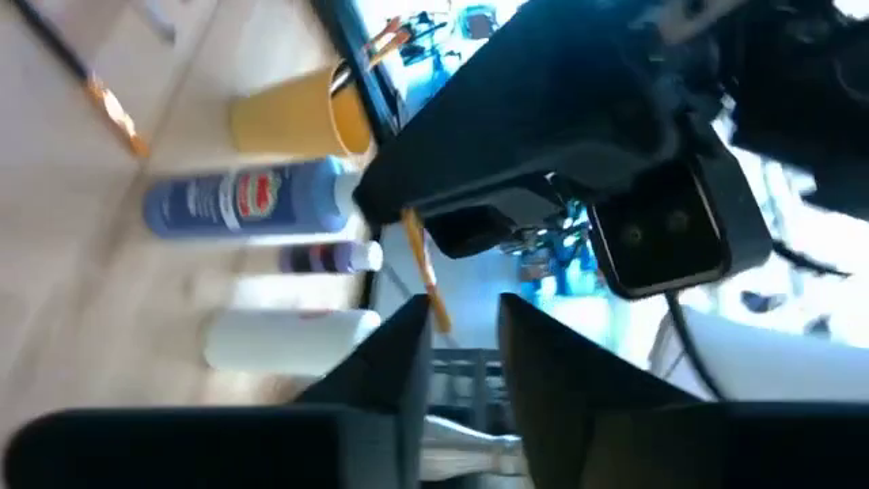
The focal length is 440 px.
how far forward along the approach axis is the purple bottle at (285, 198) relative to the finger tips approximately 6.4 in
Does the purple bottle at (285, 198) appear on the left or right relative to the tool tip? left
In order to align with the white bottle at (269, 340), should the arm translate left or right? left
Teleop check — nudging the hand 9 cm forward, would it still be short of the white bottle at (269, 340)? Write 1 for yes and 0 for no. 1
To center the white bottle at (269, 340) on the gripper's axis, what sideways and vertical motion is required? 5.2 in left, then 5.0 in down
